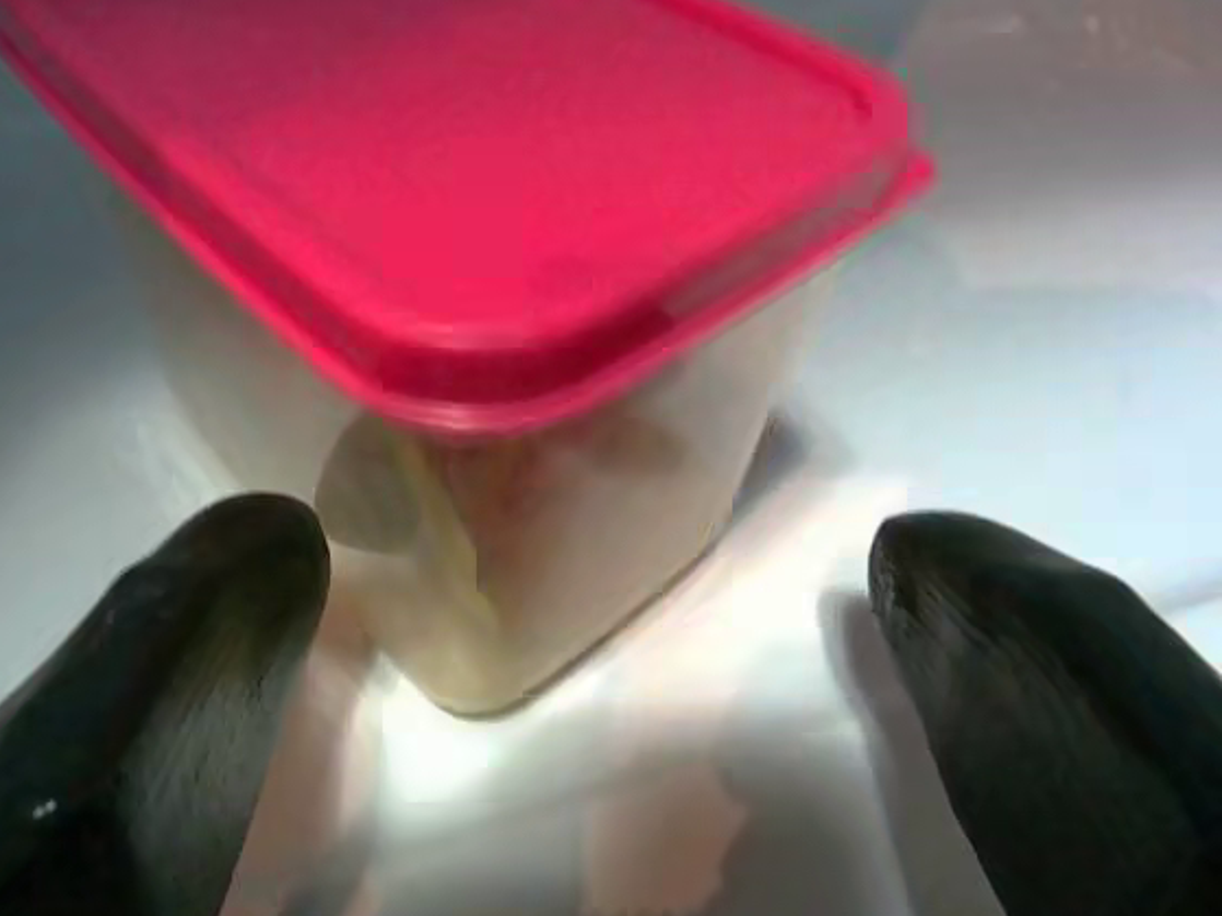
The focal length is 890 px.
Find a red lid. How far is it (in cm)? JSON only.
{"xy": [490, 162], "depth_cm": 8.7}
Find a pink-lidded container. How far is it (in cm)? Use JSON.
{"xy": [490, 206], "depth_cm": 8.1}
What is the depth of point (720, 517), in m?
0.13
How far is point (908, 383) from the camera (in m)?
0.16
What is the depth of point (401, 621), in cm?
11.1
